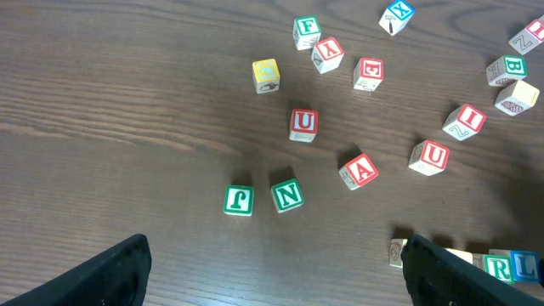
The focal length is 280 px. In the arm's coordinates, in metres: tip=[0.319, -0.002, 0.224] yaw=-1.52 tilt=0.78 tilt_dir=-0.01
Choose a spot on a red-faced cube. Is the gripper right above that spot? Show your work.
Red-faced cube: at (358, 172)
Spot straight below the gripper: (259, 247)
Error right in the image ≈ 0.109 m
Error up in the image ≈ 0.082 m
Image right, in the arm's axes = (cos(yaw), sin(yaw)) = (cos(-1.52), sin(-1.52)) = (0.051, -0.999)
Image up, in the arm's axes = (-sin(yaw), cos(yaw)) = (0.999, 0.051)
Move = error right * image right + error up * image up = 0.109 * (0.051, -0.999) + 0.082 * (0.999, 0.051) = (0.087, -0.105) m
New position = tip + move = (0.319, -0.002) + (0.087, -0.105) = (0.406, -0.107) m
Distance to move = sqrt(0.087^2 + (-0.105)^2) = 0.136 m
Lined up (within 0.02 m)? 0.136 >= 0.02, so no
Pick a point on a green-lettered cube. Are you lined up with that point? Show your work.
Green-lettered cube: at (239, 195)
Spot straight below the gripper: (259, 247)
Error right in the image ≈ -0.024 m
Error up in the image ≈ 0.052 m
Image right, in the arm's axes = (cos(yaw), sin(yaw)) = (cos(-1.52), sin(-1.52)) = (0.051, -0.999)
Image up, in the arm's axes = (-sin(yaw), cos(yaw)) = (0.999, 0.051)
Move = error right * image right + error up * image up = -0.024 * (0.051, -0.999) + 0.052 * (0.999, 0.051) = (0.051, 0.027) m
New position = tip + move = (0.319, -0.002) + (0.051, 0.027) = (0.370, 0.025) m
Distance to move = sqrt(0.051^2 + 0.027^2) = 0.058 m
Lined up (within 0.02 m)? 0.058 >= 0.02, so no
